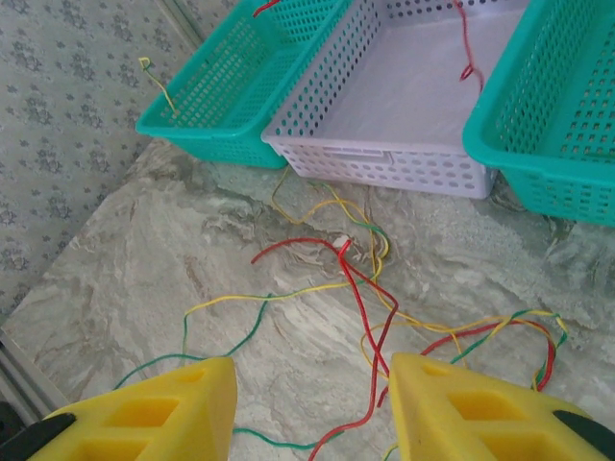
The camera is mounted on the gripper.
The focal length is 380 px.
Query: gripper has to go right for the teal basket near x=541, y=124? Format: JSON
Result: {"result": true}
Query: For this image, determine the depth of the teal basket near x=541, y=124. Report lengths in centimetres. Format: JSON
Result: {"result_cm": 34.9}
